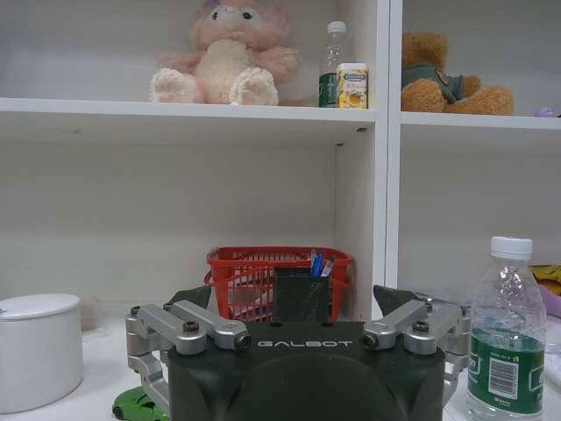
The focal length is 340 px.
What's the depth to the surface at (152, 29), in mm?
698 mm
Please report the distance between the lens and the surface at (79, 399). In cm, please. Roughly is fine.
35 cm
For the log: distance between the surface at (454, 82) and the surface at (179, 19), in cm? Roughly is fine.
56 cm
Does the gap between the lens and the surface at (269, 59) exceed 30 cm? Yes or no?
yes
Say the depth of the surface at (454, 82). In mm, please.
651 mm
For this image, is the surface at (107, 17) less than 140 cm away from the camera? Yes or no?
yes
